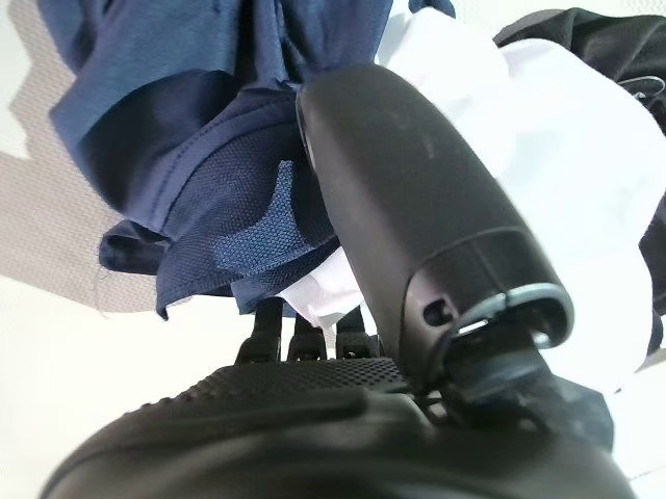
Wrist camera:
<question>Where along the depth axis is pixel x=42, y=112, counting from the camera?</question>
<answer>8.2 inches</answer>
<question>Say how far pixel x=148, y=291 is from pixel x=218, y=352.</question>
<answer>3.6 inches</answer>
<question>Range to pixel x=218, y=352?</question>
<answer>12.4 inches</answer>
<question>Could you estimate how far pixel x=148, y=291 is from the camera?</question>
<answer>10.5 inches</answer>
